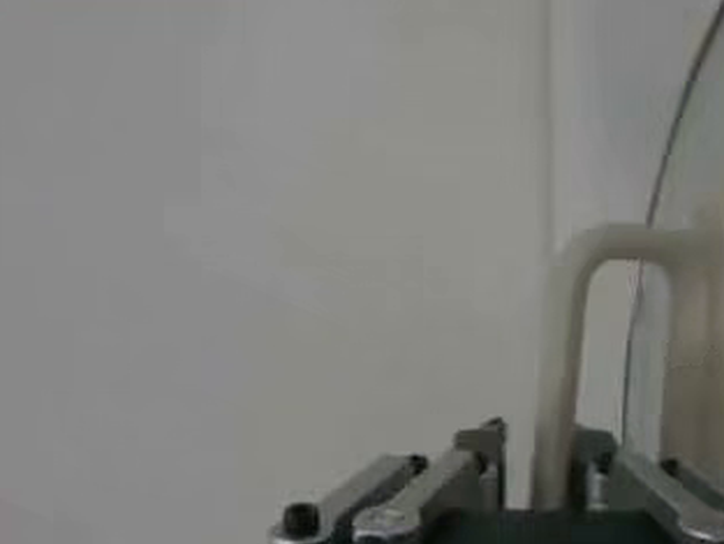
How far into the scene is the spot at <128, 239>, counting from the camera? Roughly is fine. Reply in plain English.
Answer: The spot at <128, 239> is at a depth of 58 centimeters.
In three-dimensional space, how far apart are the spot at <403, 140> and the spot at <491, 56>? Roughly is fine. Reply in plain English.
Answer: A straight line from the spot at <403, 140> to the spot at <491, 56> would be 9 centimeters long.
I want to know how far the spot at <156, 385> is from the spot at <336, 408>. Roughly is fine. Reply in plain English.
Answer: Between the spot at <156, 385> and the spot at <336, 408>, the distance is 13 centimeters.
What's the camera depth reading for the spot at <491, 56>? Roughly is fine. Reply in plain English.
Answer: From where the picture was taken, the spot at <491, 56> is about 56 centimeters away.
Estimate the distance from the camera to the spot at <551, 130>. Roughly is fine. Reply in plain English.
Answer: The spot at <551, 130> appears at a camera distance of 54 centimeters.
Give the 3D distance separating the spot at <128, 239> and the spot at <466, 399>. Roughly is fine. Reply in plain English.
Answer: The spot at <466, 399> lies at a distance from the spot at <128, 239> of about 27 centimeters.
